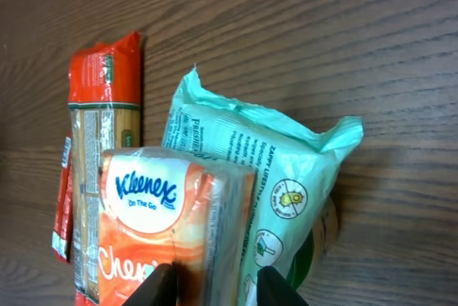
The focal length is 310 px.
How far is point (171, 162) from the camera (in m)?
0.098
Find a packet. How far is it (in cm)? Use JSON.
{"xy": [176, 203], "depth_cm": 9.4}
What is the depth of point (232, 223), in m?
0.097
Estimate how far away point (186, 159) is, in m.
0.099
